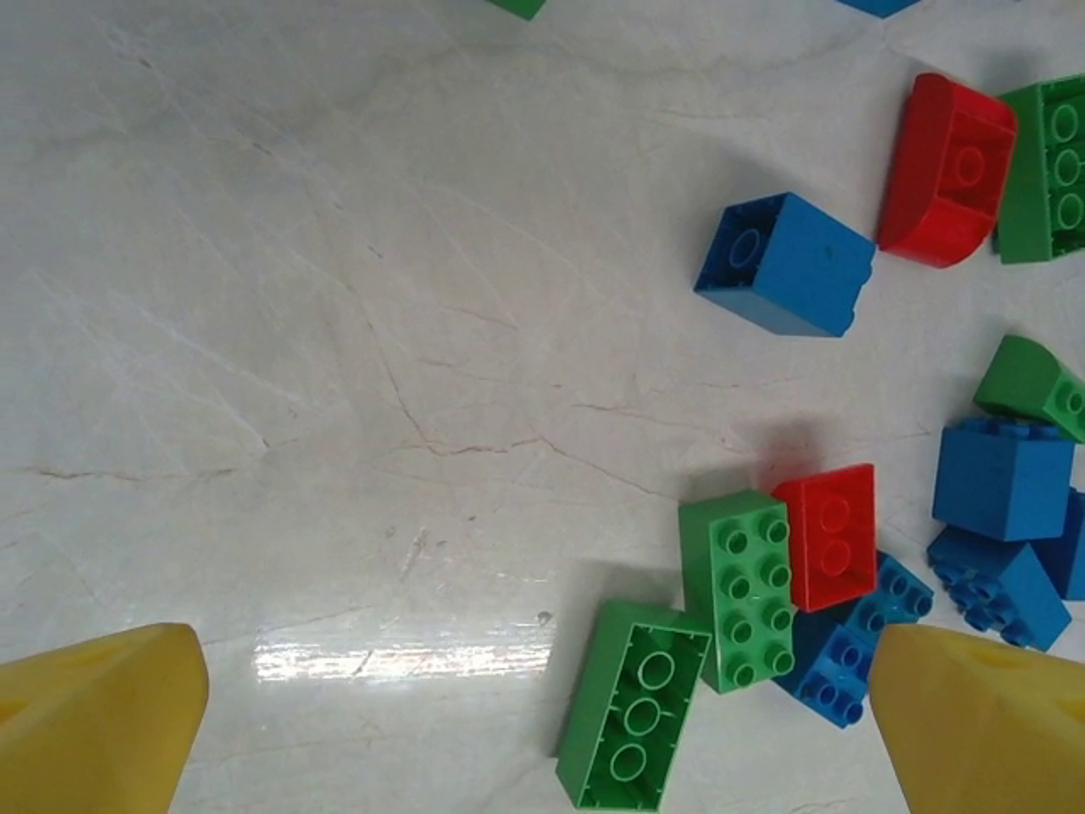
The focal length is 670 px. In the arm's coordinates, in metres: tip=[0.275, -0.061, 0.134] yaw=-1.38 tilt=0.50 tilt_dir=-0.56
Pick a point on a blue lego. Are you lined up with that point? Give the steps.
Blue lego: pixel (785, 267)
Where the gripper would land: (400, 494)
Gap right in the picture ≈ 0.111 m
Gap up in the picture ≈ 0.067 m
Picture right, in the arm's axes = (cos(yaw), sin(yaw)) = (cos(-1.38), sin(-1.38)) = (0.190, -0.982)
Picture up, in the arm's axes = (-sin(yaw), cos(yaw)) = (0.982, 0.190)
Move = gap right * picture right + gap up * picture up = 0.111 * (0.190, -0.982) + 0.067 * (0.982, 0.190) = (0.087, -0.096) m
Goal = tip + move = (0.275, -0.061) + (0.087, -0.096) = (0.362, -0.157) m
Distance to move = sqrt(0.087^2 + (-0.096)^2) = 0.130 m
Lined up (within 0.02 m)? 0.130 >= 0.02, so no
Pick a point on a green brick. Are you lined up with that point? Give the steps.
Green brick: pixel (646, 657)
Where the gripper would land: (400, 494)
Gap right in the picture ≈ 0.073 m
Gap up in the picture ≈ -0.056 m
Picture right, in the arm's axes = (cos(yaw), sin(yaw)) = (cos(-1.38), sin(-1.38)) = (0.190, -0.982)
Picture up, in the arm's axes = (-sin(yaw), cos(yaw)) = (0.982, 0.190)
Move = gap right * picture right + gap up * picture up = 0.073 * (0.190, -0.982) + (-0.056) * (0.982, 0.190) = (-0.041, -0.082) m
Goal = tip + move = (0.275, -0.061) + (-0.041, -0.082) = (0.234, -0.143) m
Distance to move = sqrt((-0.041)^2 + (-0.082)^2) = 0.092 m
Lined up (within 0.02 m)? 0.092 >= 0.02, so no
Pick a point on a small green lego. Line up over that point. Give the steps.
Small green lego: pixel (1026, 382)
Where the gripper would land: (400, 494)
Gap right in the picture ≈ 0.241 m
Gap up in the picture ≈ 0.028 m
Picture right, in the arm's axes = (cos(yaw), sin(yaw)) = (cos(-1.38), sin(-1.38)) = (0.190, -0.982)
Picture up, in the arm's axes = (-sin(yaw), cos(yaw)) = (0.982, 0.190)
Move = gap right * picture right + gap up * picture up = 0.241 * (0.190, -0.982) + 0.028 * (0.982, 0.190) = (0.073, -0.231) m
Goal = tip + move = (0.275, -0.061) + (0.073, -0.231) = (0.348, -0.292) m
Distance to move = sqrt(0.073^2 + (-0.231)^2) = 0.242 m
Lined up before the move (within 0.02 m)? 0.242 >= 0.02, so no
